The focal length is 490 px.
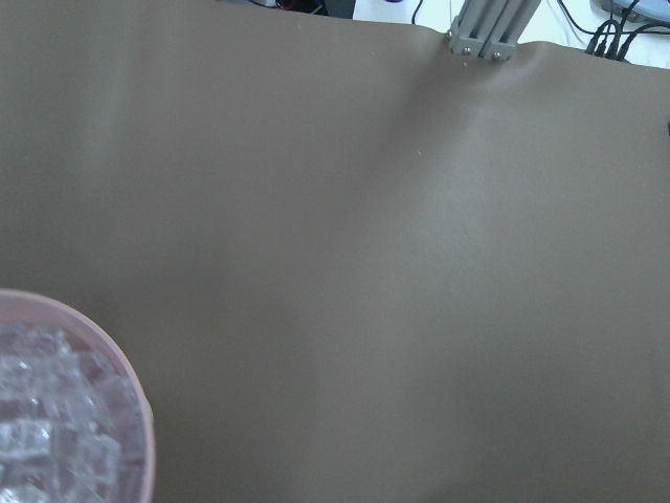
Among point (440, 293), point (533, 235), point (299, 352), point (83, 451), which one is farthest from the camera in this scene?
point (533, 235)

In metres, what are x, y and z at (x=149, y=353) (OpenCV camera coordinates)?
(-0.147, 0.078, 0.384)

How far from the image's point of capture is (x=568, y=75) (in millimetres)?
534

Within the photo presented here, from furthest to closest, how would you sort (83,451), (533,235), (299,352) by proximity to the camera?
(533,235) → (299,352) → (83,451)

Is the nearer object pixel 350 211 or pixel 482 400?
pixel 482 400

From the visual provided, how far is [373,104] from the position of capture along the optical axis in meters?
0.492

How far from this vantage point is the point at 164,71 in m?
0.477

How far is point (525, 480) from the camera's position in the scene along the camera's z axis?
1.263ft

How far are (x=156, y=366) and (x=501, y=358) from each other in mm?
285

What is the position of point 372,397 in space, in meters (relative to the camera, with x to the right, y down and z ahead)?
(0.029, 0.115, 0.392)

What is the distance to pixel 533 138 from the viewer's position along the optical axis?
500 millimetres

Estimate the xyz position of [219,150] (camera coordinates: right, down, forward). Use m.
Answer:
(-0.108, -0.097, 0.454)

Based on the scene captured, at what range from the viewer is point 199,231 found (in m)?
0.424

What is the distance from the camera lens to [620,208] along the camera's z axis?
0.483 metres

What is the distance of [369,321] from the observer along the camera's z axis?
41.4 centimetres

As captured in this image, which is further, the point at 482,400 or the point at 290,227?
the point at 290,227

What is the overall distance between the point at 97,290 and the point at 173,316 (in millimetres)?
65

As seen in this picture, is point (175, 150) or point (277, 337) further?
point (175, 150)

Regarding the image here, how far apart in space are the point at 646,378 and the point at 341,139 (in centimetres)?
34.9

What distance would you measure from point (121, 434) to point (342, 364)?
170mm

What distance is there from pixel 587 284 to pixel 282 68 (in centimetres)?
36.2

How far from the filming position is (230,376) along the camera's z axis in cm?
38.5

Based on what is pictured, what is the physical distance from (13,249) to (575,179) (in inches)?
20.43
